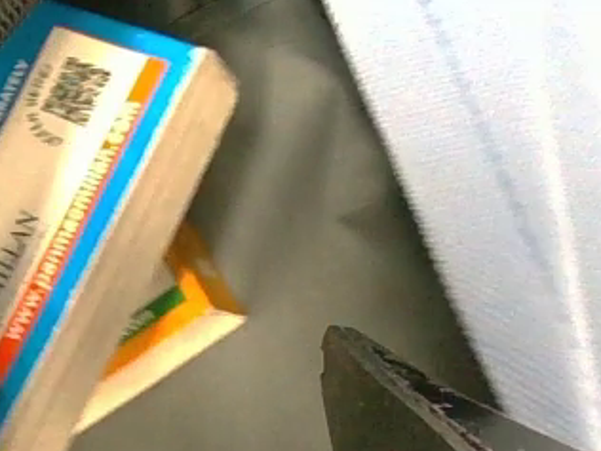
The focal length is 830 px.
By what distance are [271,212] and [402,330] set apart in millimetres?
42

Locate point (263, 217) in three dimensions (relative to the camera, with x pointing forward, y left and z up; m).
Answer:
(0.206, 0.010, 0.002)

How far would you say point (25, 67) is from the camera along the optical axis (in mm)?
154

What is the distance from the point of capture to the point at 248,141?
21.2 cm

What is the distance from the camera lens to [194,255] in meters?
0.201

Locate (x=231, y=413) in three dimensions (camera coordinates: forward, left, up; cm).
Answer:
(19.9, 1.7, -4.6)

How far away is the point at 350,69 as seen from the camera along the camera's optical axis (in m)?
0.210

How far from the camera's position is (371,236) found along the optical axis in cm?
20.1

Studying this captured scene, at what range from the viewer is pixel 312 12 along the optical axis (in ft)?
0.720

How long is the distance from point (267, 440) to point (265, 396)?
0.034ft

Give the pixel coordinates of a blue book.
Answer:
(37,231)

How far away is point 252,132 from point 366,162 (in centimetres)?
3.0

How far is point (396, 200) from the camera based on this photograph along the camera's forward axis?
7.97 inches

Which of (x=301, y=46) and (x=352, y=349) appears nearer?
(x=352, y=349)

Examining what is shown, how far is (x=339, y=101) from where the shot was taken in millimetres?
210
